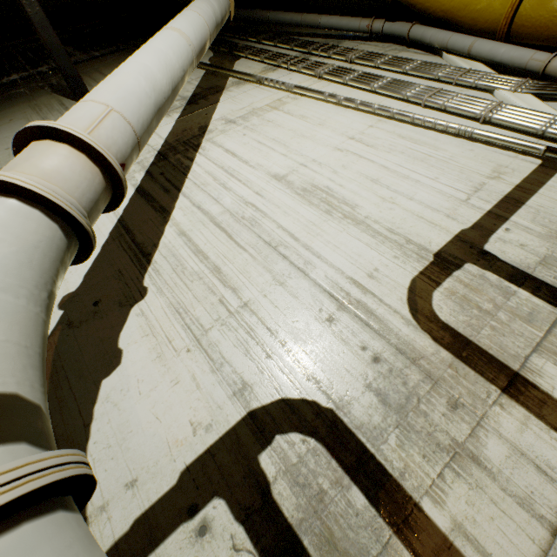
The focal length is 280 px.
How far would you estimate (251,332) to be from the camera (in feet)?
7.04

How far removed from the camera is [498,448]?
1.55 metres

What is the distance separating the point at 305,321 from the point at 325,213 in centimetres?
129

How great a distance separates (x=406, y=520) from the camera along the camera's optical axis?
1410 mm

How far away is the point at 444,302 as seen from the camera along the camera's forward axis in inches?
84.0

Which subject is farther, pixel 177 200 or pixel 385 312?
pixel 177 200

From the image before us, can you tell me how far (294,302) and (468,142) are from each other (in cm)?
313

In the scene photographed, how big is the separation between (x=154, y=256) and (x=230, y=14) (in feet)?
17.8

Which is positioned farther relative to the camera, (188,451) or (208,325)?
(208,325)

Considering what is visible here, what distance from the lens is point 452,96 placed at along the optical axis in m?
3.92

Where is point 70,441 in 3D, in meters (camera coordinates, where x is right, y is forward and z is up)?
(-1.35, 1.80, -1.06)

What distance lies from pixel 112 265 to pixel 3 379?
1.97 m

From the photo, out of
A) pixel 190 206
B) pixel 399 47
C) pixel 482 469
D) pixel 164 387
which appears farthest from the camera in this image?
pixel 399 47

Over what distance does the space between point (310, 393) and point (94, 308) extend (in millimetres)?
1994

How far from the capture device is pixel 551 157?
2.98 meters

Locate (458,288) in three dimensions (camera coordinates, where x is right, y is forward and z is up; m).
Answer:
(1.42, 2.20, -0.08)

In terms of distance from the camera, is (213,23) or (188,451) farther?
(213,23)

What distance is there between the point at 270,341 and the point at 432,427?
3.74 ft

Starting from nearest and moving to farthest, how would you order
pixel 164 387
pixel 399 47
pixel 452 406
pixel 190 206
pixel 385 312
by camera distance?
pixel 452 406 < pixel 164 387 < pixel 385 312 < pixel 190 206 < pixel 399 47

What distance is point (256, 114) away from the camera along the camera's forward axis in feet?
15.0

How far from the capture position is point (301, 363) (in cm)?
196

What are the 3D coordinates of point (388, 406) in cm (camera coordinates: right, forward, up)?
(69, 174, -79)

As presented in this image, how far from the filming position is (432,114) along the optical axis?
3961mm
